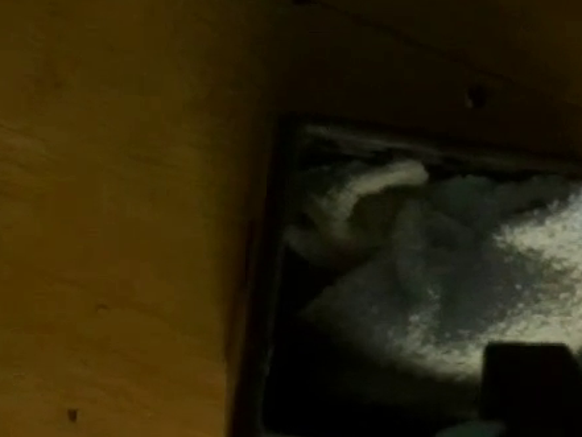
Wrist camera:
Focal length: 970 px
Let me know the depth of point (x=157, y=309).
33.4 centimeters or so.
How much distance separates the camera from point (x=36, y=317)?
Point (x=36, y=317) sits about 33.2 centimeters away.
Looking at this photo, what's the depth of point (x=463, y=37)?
Roughly 34.0 centimeters.
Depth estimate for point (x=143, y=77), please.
Close to 33.4 centimeters.
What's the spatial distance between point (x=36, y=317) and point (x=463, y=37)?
roughly 17.6 centimeters
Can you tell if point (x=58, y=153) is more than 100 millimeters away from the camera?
Yep.
